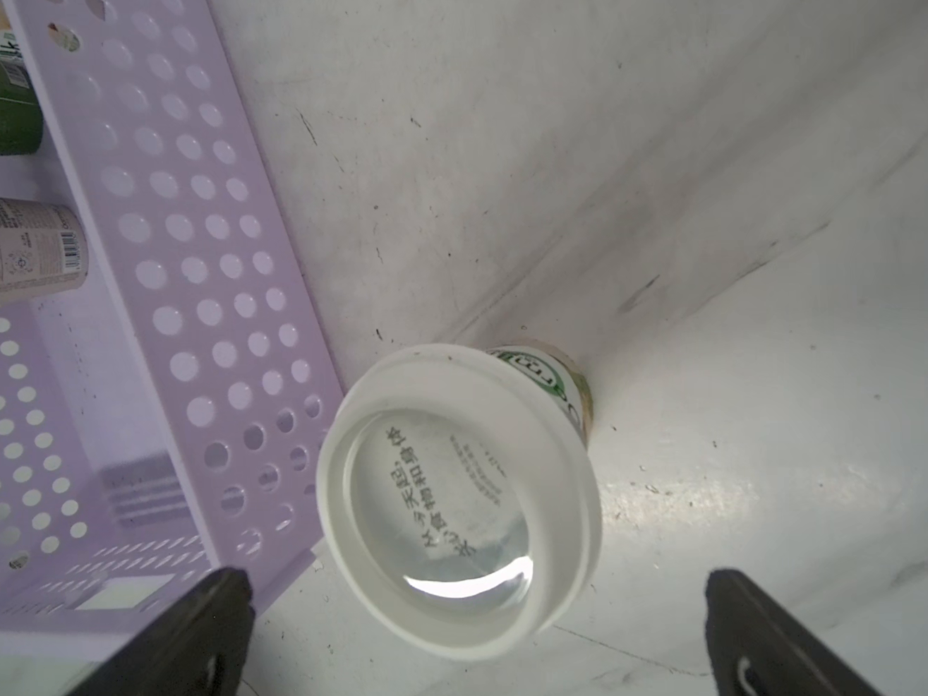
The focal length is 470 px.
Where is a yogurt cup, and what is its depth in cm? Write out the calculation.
Pixel: (457, 498)
Opposite edges: (320, 515), (598, 489)
Size in pixels = √((598 − 320)² + (515 − 489)²) = 279 px
Real size ≈ 6.9 cm
Depth = focal length × real size / size in pixels = 470 × 6.9 / 279 = 11.6 cm
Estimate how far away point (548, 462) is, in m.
0.102
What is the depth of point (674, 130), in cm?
14.2
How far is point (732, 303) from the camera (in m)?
0.145
